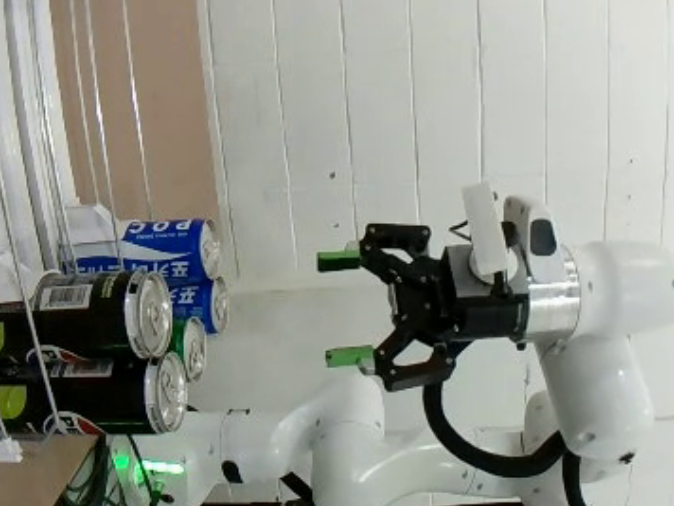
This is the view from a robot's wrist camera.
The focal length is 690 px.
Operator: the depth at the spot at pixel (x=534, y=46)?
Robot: 1.86 metres.
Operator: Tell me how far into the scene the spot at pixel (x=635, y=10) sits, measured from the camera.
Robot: 1.81 metres.
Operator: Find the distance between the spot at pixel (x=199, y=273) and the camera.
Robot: 0.55 metres.
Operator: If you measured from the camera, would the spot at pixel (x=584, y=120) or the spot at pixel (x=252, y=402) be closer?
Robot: The spot at pixel (x=584, y=120).
